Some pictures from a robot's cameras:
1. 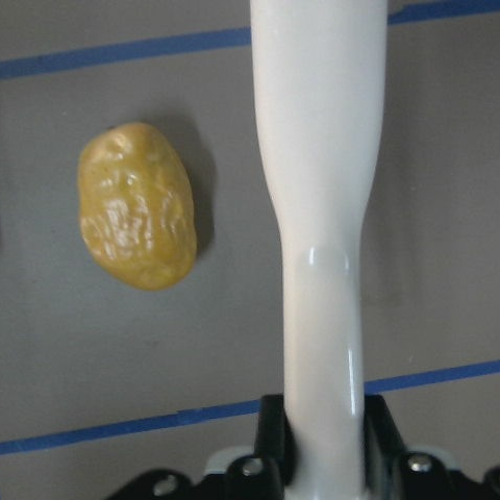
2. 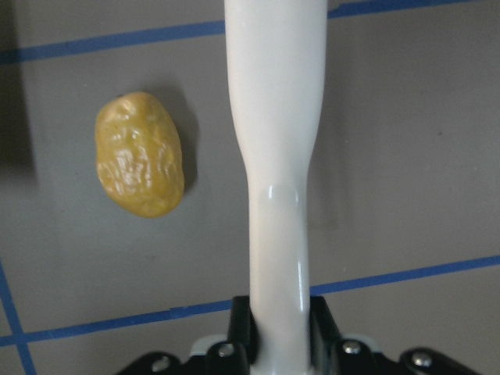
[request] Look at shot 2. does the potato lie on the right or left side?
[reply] left
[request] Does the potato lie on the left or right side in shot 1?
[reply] left
